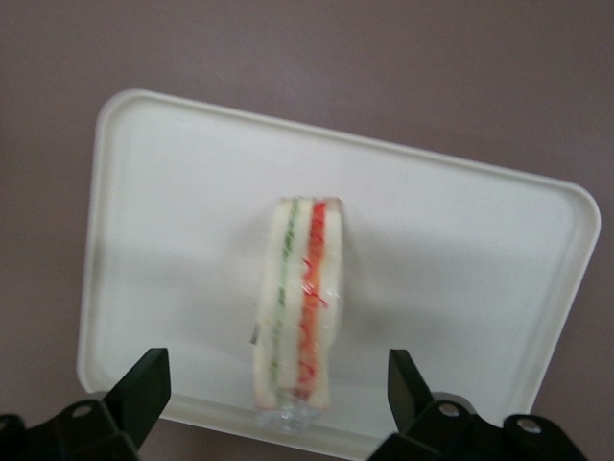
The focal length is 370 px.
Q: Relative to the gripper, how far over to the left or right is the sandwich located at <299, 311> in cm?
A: 0.6 cm to the right
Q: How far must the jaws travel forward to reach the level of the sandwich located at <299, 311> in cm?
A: 6.9 cm
